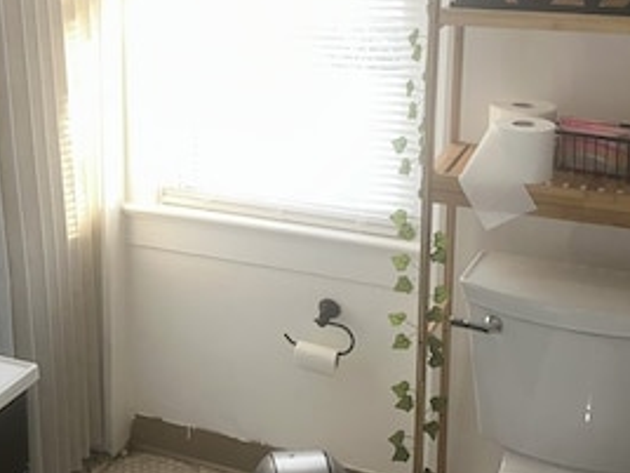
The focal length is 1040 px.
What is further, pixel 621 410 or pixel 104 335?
pixel 104 335

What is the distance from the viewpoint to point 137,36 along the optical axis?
2717 millimetres

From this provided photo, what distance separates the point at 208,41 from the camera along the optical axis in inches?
107

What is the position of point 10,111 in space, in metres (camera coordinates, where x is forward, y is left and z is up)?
(2.37, 0.71, 0.29)

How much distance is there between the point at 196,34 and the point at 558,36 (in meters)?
0.93

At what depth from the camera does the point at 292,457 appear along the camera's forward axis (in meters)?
2.41

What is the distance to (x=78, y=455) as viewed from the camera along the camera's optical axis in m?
2.88

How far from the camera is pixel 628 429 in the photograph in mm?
2226

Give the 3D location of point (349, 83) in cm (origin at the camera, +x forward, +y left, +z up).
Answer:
(261, -8, 38)

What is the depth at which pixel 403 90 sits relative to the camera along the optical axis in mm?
2566

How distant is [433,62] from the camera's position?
2.15m

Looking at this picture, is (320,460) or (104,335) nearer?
(320,460)

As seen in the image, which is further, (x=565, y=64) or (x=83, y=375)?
(x=83, y=375)

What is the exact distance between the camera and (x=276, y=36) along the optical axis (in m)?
2.63

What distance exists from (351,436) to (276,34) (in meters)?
1.08

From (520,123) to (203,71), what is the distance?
936mm

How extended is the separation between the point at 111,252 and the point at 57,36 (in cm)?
66

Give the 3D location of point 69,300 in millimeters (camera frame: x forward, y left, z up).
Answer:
(2703, 640, -165)

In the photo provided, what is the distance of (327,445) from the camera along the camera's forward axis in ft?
9.52

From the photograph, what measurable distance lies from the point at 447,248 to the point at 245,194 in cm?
61

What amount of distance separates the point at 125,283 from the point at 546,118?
51.1 inches
